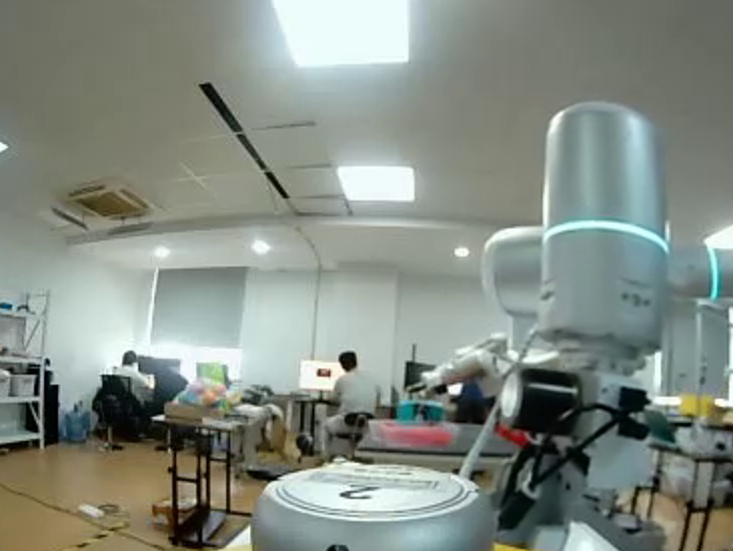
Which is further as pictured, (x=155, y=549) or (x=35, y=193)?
(x=35, y=193)

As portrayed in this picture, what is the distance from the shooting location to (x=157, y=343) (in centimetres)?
506.6

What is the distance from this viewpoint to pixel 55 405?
3821 millimetres

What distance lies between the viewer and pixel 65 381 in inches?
164.40

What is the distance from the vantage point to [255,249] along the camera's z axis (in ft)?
16.465

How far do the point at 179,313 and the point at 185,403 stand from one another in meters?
3.360

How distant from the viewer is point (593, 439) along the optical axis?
21.4cm

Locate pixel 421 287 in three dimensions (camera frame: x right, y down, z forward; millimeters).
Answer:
(660, 139, 5090)

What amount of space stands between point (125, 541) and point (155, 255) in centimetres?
397.5

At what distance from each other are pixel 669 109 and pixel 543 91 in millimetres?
808

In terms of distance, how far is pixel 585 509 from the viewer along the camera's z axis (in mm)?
703

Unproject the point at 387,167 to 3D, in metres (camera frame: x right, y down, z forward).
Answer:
(0.158, -0.857, 3.262)

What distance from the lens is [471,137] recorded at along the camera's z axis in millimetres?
2788

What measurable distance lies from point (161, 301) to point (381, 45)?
179.39 inches

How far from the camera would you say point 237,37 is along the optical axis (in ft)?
6.131

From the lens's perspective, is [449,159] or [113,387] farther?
[113,387]

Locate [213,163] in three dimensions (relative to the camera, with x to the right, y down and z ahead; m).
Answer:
(-1.219, -0.951, 3.210)

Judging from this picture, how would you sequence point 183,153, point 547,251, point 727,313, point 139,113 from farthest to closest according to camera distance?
point 727,313 > point 183,153 > point 139,113 > point 547,251

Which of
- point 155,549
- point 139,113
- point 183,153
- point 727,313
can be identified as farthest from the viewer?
point 727,313

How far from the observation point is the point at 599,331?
0.235 metres

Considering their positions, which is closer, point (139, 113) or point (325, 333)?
point (139, 113)

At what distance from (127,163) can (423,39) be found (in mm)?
2474

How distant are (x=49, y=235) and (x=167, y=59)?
3.516m
